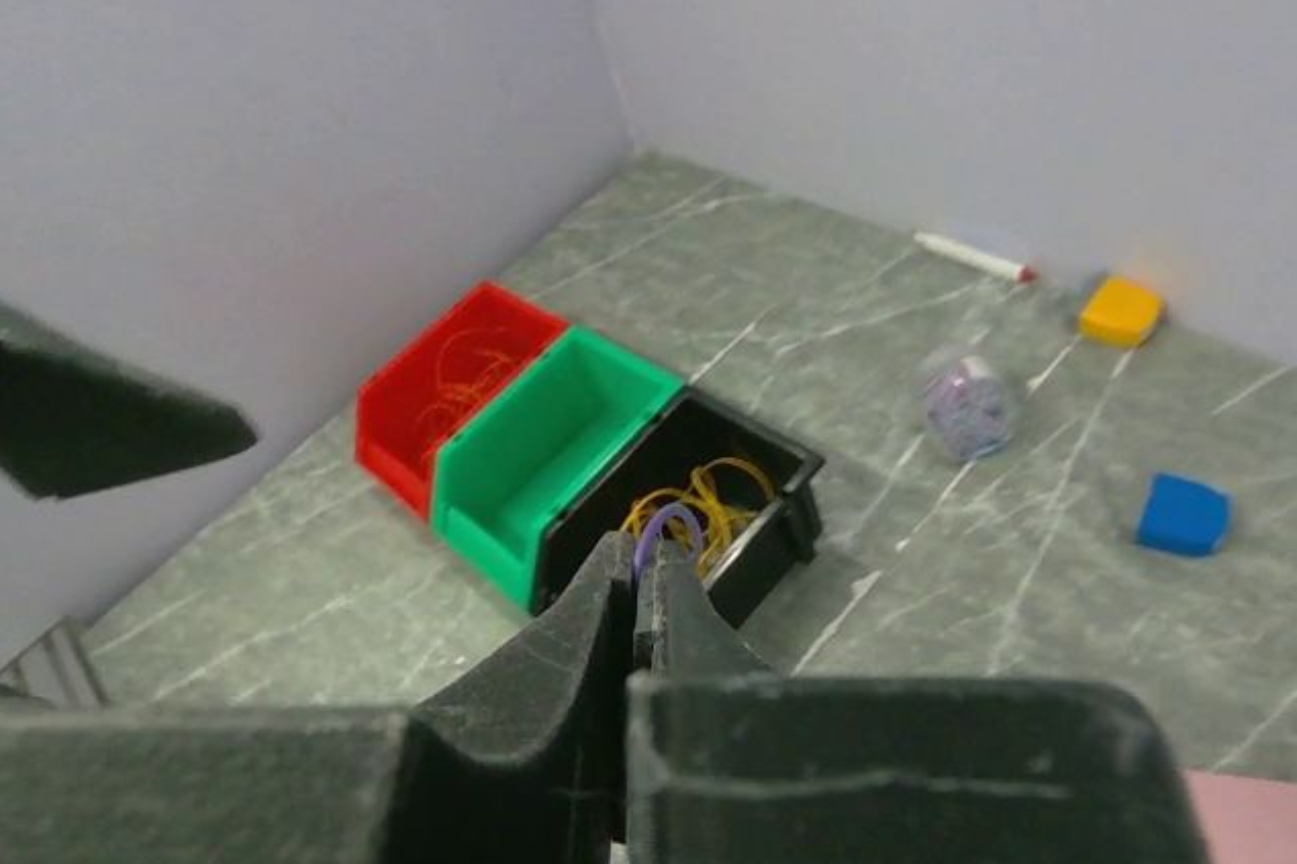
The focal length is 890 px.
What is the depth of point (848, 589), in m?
0.562
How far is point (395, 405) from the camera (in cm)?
71.8
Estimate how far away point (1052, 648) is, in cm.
50.2
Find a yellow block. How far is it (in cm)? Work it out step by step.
Pixel: (1120, 317)
Opposite edges: (1090, 299), (1153, 330)
Size in pixels = sqrt((1153 - 1090)^2 + (330 - 299)^2) = 70 px
True size: about 4.5 cm
Distance from the camera = focal length * true size / size in pixels = 890 * 4.5 / 70 = 57.2 cm
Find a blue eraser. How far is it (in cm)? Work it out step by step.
Pixel: (1185, 517)
Opposite edges: (1175, 553), (1196, 480)
Size in pixels = sqrt((1196 - 1175)^2 + (553 - 480)^2) = 76 px
True size: about 4.5 cm
Distance from the camera = focal length * true size / size in pixels = 890 * 4.5 / 76 = 52.7 cm
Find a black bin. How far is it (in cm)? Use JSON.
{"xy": [699, 432], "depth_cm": 60.2}
